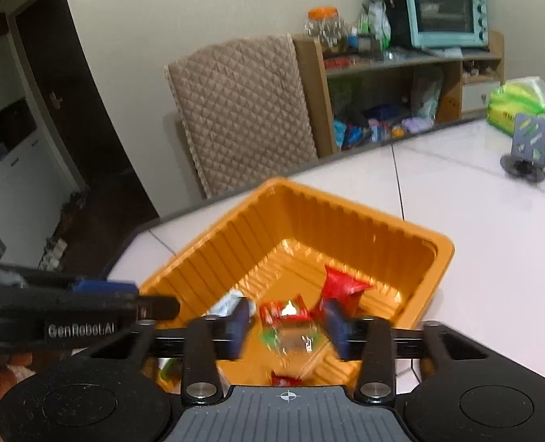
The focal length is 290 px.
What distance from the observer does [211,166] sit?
1026mm

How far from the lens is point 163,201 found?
1.356 meters

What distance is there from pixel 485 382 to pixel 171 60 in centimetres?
123.6

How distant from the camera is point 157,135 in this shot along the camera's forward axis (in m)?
1.165

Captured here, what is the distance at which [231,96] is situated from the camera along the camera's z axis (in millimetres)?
924

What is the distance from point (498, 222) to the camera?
0.295 m

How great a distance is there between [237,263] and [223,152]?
761mm

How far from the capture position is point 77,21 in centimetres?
77.3

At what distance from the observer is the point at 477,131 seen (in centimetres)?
47.1

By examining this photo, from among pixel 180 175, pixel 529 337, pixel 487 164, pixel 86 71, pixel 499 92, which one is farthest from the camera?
pixel 86 71

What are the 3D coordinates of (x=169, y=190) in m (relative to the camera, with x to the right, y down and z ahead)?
(-0.484, -0.147, 1.332)

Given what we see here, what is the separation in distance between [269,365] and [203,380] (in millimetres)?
204

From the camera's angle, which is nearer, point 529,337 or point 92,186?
point 529,337

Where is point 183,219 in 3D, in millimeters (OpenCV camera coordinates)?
(-142, -3, 457)

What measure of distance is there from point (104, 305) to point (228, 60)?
0.941 metres

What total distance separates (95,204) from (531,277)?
2869 millimetres

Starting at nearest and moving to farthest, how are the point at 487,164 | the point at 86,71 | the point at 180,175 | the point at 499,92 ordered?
the point at 487,164 < the point at 499,92 < the point at 180,175 < the point at 86,71

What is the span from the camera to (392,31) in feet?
3.048

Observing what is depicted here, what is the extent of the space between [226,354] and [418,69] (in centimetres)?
136.8

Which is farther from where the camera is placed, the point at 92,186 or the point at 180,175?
the point at 92,186

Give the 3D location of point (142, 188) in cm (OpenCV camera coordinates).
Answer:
(-107.3, -27.1, 228.1)

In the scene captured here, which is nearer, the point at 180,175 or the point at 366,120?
the point at 366,120

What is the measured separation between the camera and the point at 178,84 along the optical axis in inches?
34.04
